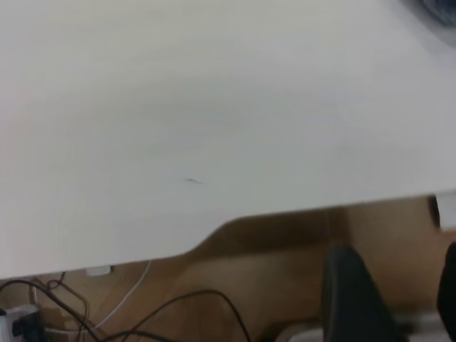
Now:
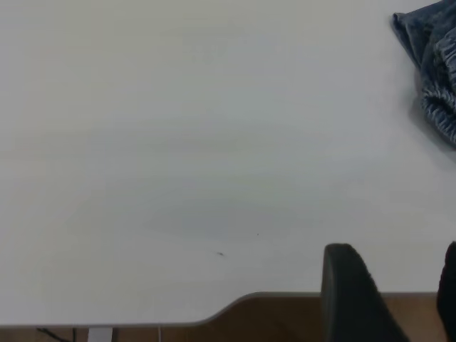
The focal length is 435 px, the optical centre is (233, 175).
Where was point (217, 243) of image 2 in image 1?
[188, 176]
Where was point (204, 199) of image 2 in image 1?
[166, 131]
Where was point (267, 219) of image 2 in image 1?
[238, 143]
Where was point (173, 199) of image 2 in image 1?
[132, 135]
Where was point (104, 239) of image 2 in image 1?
[64, 189]
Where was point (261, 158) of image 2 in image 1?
[223, 73]
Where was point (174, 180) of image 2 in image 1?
[128, 113]
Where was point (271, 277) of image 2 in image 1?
[249, 203]
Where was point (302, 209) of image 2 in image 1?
[274, 126]
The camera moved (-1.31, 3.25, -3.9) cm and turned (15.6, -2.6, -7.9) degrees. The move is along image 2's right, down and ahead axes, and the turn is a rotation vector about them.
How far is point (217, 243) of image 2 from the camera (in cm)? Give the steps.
In image 1: (188, 176)
Lens distortion: small
With the camera's turn undone = (188, 176) rotated by (-15.6, 2.6, 7.9) degrees = (199, 292)
Disparity in y = 292 - 243 = 49 px
Pixels from centre = 292 - 175 = 117 px
Depth = (focal length * move down - pixels from centre * move ahead) / disparity = (435 * 3.25 - 117 * (-3.9)) / 49 = (1413.75 - (-456.3)) / 49 = 1870.05 / 49 = 38.2 cm
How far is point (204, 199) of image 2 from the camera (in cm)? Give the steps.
In image 1: (166, 131)
Lens distortion: small
With the camera's turn undone = (166, 131) rotated by (-15.6, 2.6, 7.9) degrees = (184, 242)
Disparity in y = 242 - 199 = 43 px
Pixels from centre = 242 - 175 = 67 px
Depth = (focal length * move down - pixels from centre * move ahead) / disparity = (435 * 3.25 - 67 * (-3.9)) / 43 = (1413.75 - (-261.3)) / 43 = 1675.05 / 43 = 39.0 cm
